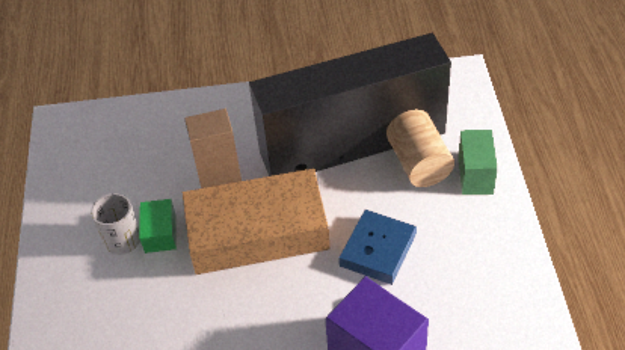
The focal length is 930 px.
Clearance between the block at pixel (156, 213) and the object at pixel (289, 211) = 13 millimeters
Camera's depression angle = 51 degrees
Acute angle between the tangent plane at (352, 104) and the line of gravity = 0 degrees
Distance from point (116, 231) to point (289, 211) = 173 millimeters
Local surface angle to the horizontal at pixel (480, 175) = 88 degrees
